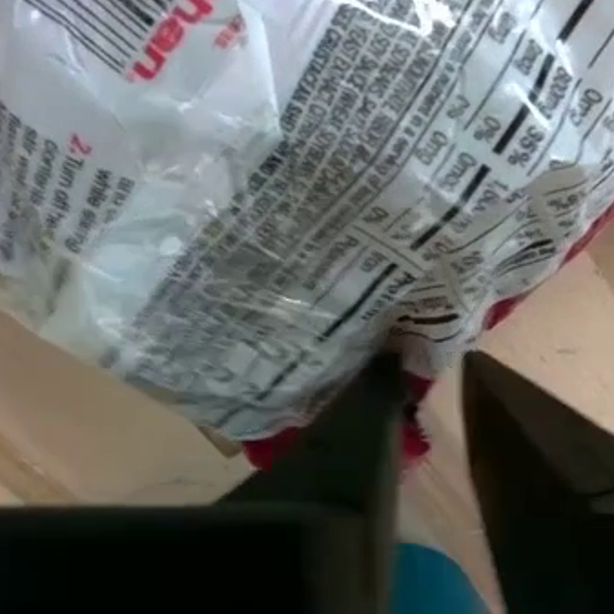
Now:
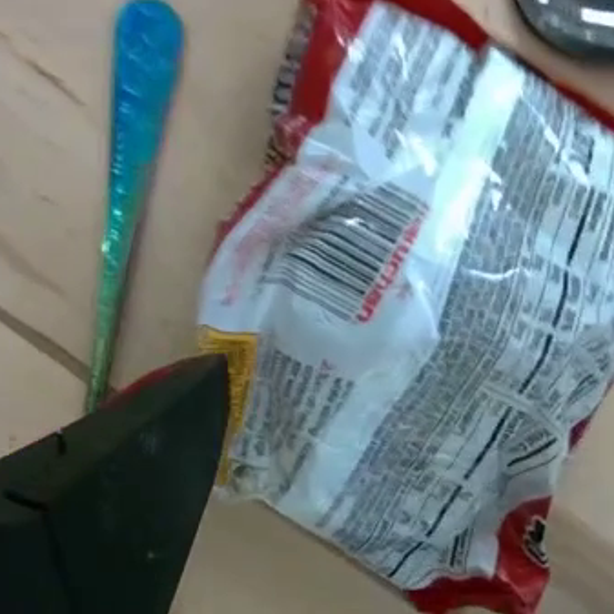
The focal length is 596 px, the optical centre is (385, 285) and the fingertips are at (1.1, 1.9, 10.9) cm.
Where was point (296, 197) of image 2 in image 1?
out of view
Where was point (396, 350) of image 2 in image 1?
[201, 142]
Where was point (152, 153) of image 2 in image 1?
out of view
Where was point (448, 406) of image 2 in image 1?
[293, 246]
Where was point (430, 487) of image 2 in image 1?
[264, 345]
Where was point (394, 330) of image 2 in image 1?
[200, 105]
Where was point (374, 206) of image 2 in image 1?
out of view
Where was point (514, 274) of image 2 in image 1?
[450, 40]
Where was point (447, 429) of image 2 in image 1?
[289, 277]
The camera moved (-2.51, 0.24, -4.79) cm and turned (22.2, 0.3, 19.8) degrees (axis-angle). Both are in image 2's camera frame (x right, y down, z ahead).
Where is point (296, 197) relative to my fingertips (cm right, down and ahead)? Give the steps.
Match in image 1: out of view, so can't triangulate
Depth by eye ≈ 11.4 cm
Right of the camera = (x - centre x) · depth / focal length = (296 - 385) · 11.4 / 596 = -1.7 cm
Down from the camera = (y - centre y) · depth / focal length = (197 - 285) · 11.4 / 596 = -1.7 cm
Offset = (right, down, depth) - fingertips = (-1.7, -1.7, 11.4) - (1.1, 1.9, 10.9) = (-2.8, -3.6, 0.5) cm
Between the fingers? no
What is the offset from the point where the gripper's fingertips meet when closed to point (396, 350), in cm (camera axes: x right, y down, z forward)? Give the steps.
Match in image 1: (201, 142)
Lens distortion: small
Without the rotation = (201, 142) rotated by (-22.2, -0.3, -19.8) degrees = (199, 444)
Shift in x = 199 - 396 = -197 px
Pixels from centre = 199 - 385 = -186 px
Depth = (focal length · move right - pixels from centre · move ahead) / shift = (596 · (-2.51) - (-186) · (-4.79)) / (-197) = (-1495.96 - 890.94) / (-197) = -2386.9 / (-197) = 12.1 cm
Right of the camera = (x - centre x) · depth / focal length = (396 - 385) · 12.1 / 596 = 0.2 cm
Down from the camera = (y - centre y) · depth / focal length = (350 - 285) · 12.1 / 596 = 1.3 cm
Offset = (right, down, depth) - fingertips = (0.2, 1.3, 12.1) - (1.1, 1.9, 10.9) = (-0.9, -0.6, 1.2) cm
Between the fingers? maybe
